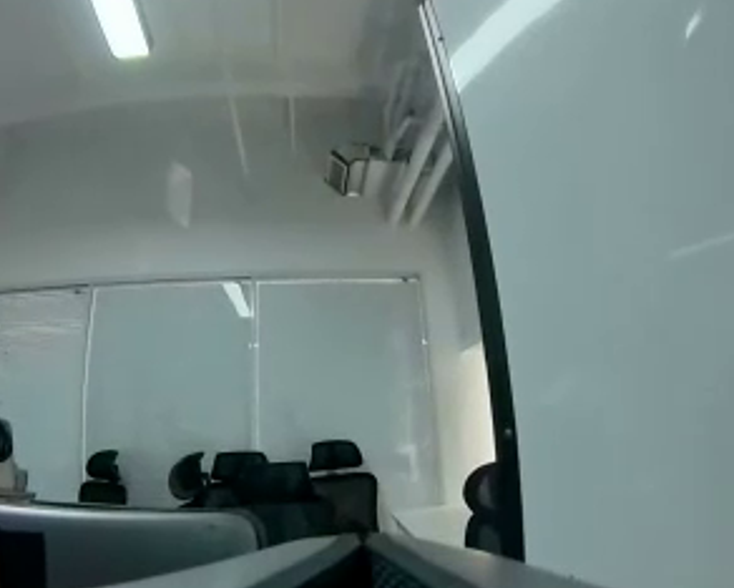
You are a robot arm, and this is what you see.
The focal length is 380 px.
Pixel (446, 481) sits 2.3m from the camera.
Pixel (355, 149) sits 2.7m from the camera.
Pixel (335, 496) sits 2.0m from the camera.
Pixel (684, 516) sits 0.1m from the camera.
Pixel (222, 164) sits 2.8m from the camera.
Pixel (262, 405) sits 2.3m from the camera.
